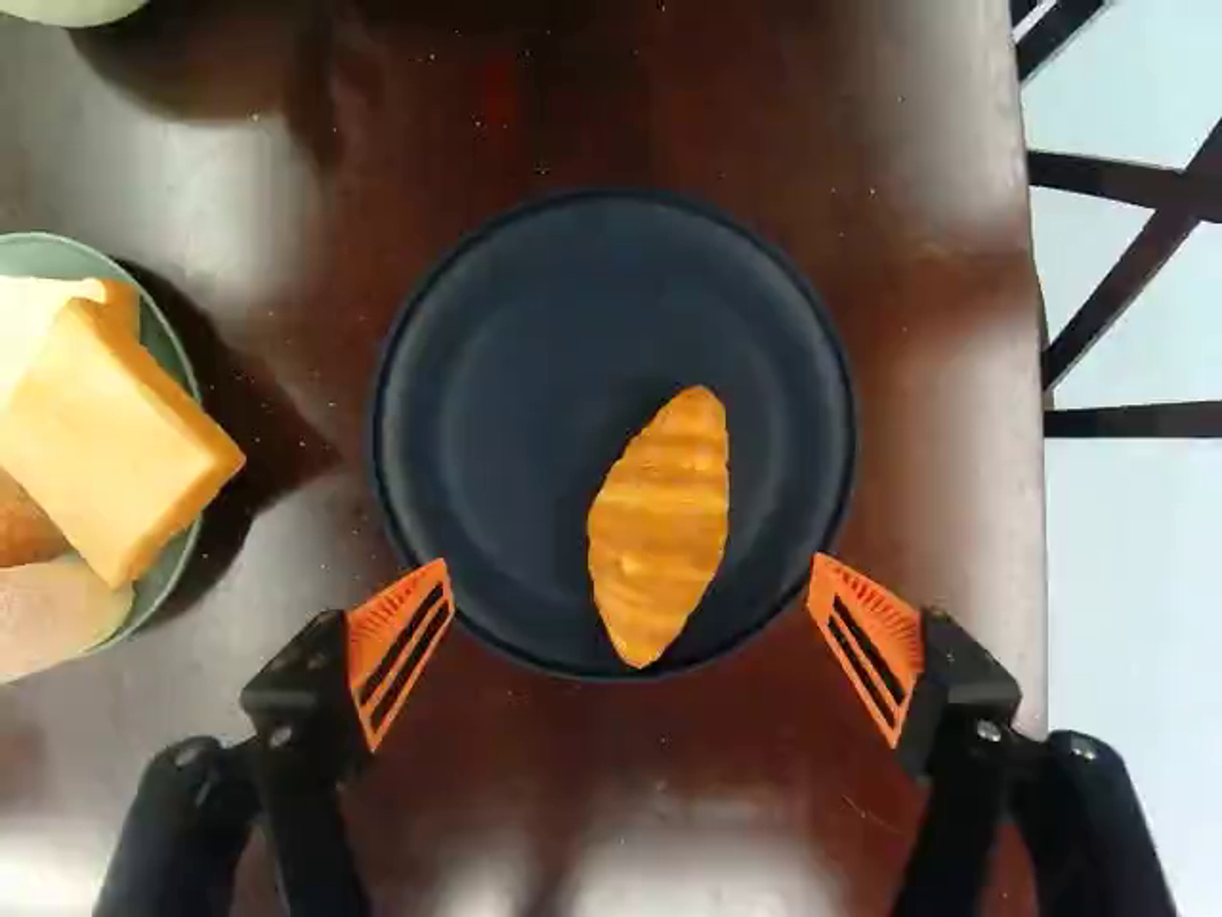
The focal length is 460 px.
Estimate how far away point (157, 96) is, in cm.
25.6
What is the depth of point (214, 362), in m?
0.266
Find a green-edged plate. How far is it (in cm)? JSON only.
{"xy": [170, 354], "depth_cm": 25.6}
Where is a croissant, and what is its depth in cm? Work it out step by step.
Pixel: (657, 533)
Opposite edges: (657, 411), (657, 658)
Span in pixels = 658 - 411 = 247 px
Real span ≈ 12.3 cm
Distance = focal length · real span / span in pixels = 460 · 12.3 / 247 = 22.9 cm
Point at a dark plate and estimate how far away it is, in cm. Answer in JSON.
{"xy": [508, 342], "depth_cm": 24.8}
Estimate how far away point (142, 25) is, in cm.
25.2
